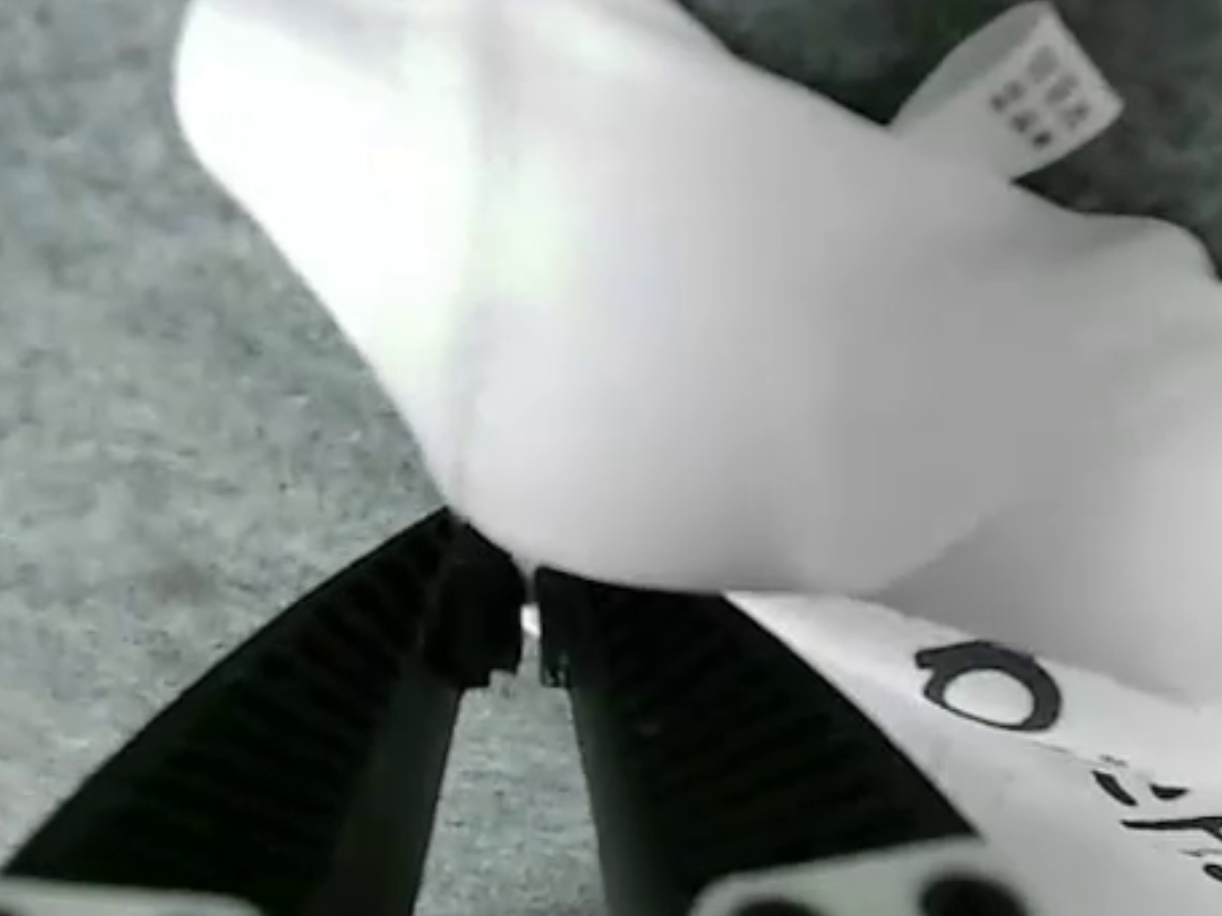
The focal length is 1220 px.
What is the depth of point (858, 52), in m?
0.100
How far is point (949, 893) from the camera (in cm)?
7.6
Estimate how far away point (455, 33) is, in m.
0.094
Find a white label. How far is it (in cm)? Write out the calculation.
Pixel: (1019, 95)
Edge pixels: (958, 49), (1045, 166)
Apparent span = sqrt((1045 - 958)^2 + (166 - 49)^2) = 146 px
Real span ≈ 1.2 cm
Distance = focal length * real span / apparent span = 1220 * 1.2 / 146 = 10.0 cm
